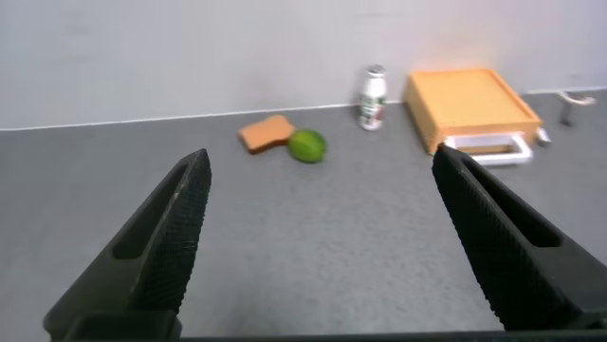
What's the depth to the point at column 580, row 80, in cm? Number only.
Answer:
74.7
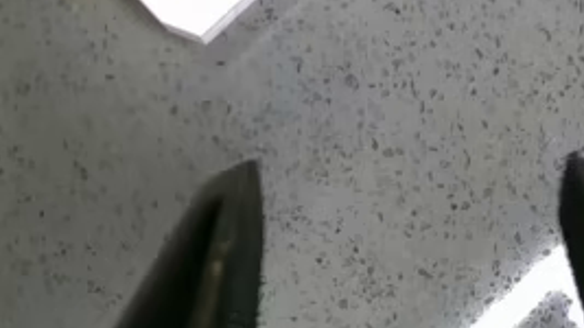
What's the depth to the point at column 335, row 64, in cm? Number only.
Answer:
31.7
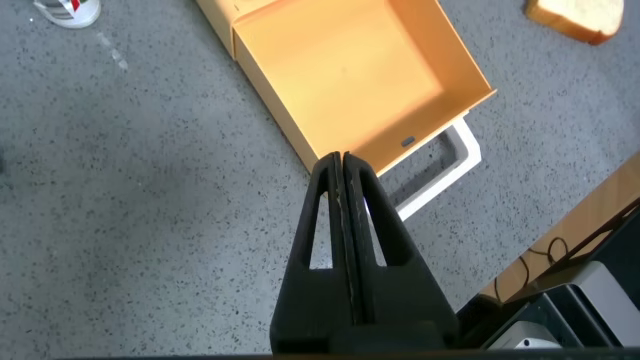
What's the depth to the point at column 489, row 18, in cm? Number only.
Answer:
40.9
